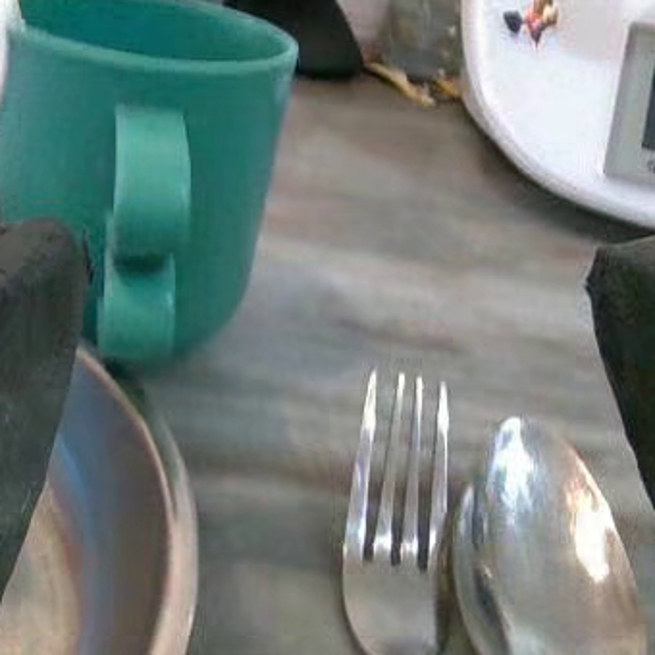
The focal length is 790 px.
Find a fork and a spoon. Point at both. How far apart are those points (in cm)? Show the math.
Fork: at (392, 600), depth ≈ 16.1 cm
Spoon: at (546, 548), depth ≈ 17.1 cm
Gap across the image ≈ 3.6 cm
Depth gap = 17.1 - 16.1 = 1.0 cm
Distance = √(gap across the image² + depth gap²) = √(3.6² + 1.0²) = 3.7 cm
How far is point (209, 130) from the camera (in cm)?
17.8
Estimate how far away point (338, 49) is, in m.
0.55
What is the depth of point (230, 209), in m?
0.19
